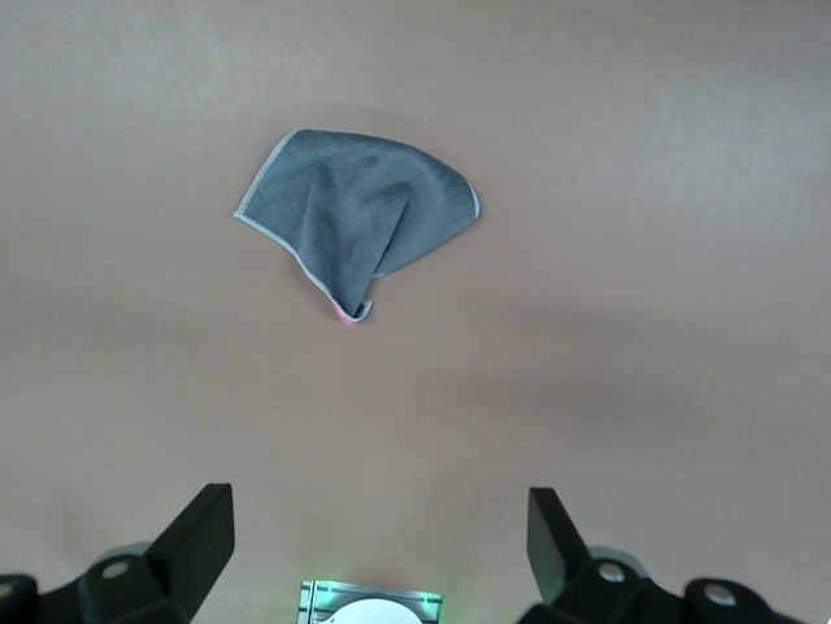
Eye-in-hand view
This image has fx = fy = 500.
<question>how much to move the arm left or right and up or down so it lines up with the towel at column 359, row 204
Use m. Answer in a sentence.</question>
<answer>The gripper is lined up with the towel once it moves 0.049 metres left and 0.132 metres up.</answer>
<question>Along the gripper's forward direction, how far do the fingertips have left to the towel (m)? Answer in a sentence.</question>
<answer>Looking down the gripper's axis, the fingertips are behind the towel by 0.391 metres.</answer>
